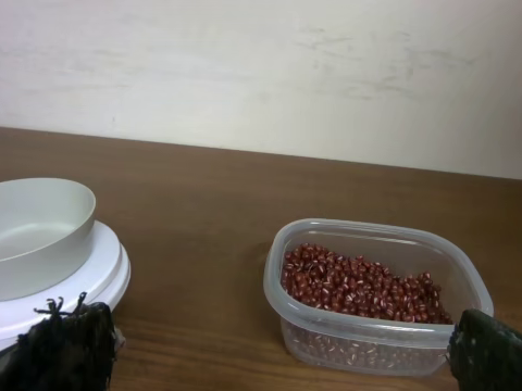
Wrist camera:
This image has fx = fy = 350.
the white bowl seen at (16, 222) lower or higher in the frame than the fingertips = Higher.
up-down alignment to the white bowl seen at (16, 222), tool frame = Down: 82 mm.
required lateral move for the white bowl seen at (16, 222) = Left.
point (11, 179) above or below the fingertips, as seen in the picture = Above.
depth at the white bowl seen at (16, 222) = 316 mm.
